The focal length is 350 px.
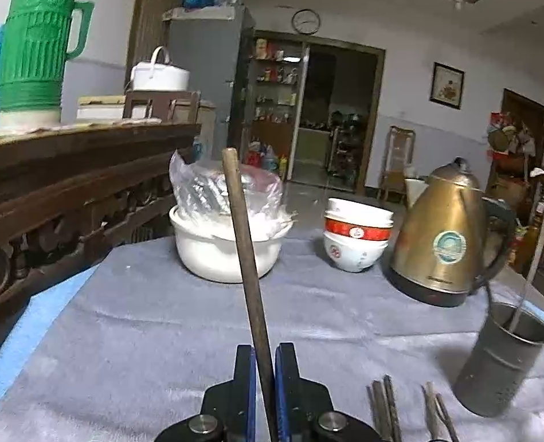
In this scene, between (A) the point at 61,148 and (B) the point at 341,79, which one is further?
(B) the point at 341,79

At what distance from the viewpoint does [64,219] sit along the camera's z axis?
17.07 inches

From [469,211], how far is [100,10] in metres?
2.220

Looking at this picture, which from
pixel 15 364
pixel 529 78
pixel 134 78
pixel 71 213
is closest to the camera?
pixel 15 364

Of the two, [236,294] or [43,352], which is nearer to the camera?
[43,352]

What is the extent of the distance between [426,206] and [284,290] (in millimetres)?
261

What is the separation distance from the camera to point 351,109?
15.740 feet

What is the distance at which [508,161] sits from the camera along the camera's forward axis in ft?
14.198

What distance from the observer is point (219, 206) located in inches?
17.60

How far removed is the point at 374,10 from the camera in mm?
3997

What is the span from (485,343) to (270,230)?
29.7cm

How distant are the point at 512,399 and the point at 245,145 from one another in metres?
3.849

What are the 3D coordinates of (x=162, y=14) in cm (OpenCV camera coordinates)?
(-90.4, -180.6, 255.4)

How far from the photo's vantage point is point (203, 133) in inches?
91.32

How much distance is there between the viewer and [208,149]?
253.9 cm

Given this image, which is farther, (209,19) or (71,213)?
(209,19)

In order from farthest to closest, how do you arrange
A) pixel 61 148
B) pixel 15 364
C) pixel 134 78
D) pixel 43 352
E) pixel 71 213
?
pixel 134 78, pixel 71 213, pixel 61 148, pixel 43 352, pixel 15 364

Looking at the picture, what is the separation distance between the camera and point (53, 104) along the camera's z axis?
0.485 metres

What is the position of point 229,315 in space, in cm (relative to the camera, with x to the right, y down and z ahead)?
(-5.2, 11.4, 41.3)

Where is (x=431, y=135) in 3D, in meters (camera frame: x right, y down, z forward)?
(2.184, -1.230, 4.418)

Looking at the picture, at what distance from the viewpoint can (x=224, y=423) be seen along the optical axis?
0.239 ft

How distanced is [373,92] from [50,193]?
4.660 meters

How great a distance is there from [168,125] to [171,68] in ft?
3.904
